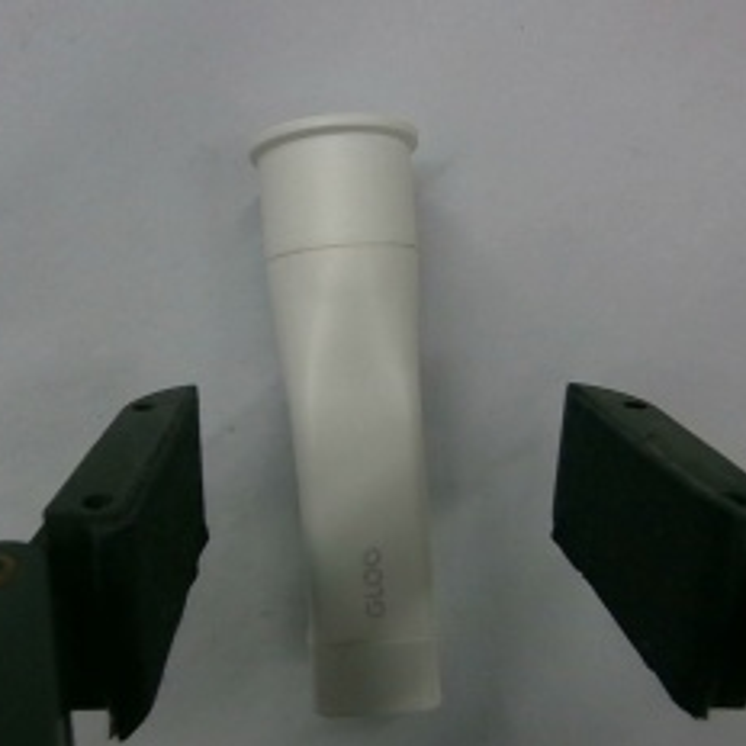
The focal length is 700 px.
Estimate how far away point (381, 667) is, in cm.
10.9
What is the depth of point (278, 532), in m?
0.132
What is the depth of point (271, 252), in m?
0.113
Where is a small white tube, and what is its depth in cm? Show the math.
Position in the image: (352, 435)
Opposite edges: (331, 117), (357, 715)
Span in pixels = √((357 - 331)² + (715 - 117)²) = 599 px
True span ≈ 9.3 cm
Distance = focal length × true span / span in pixels = 700 × 9.3 / 599 = 10.9 cm
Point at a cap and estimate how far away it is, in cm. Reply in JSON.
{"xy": [342, 181], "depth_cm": 10.7}
